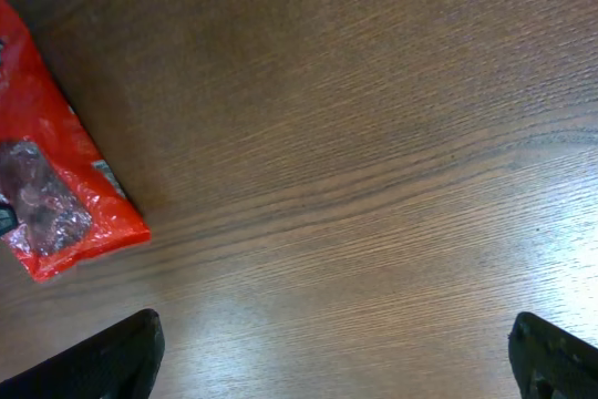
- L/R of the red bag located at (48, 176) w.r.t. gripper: left
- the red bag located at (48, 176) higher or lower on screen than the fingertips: higher
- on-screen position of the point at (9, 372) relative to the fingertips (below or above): below
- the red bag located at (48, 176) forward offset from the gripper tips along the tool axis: 5.8 in
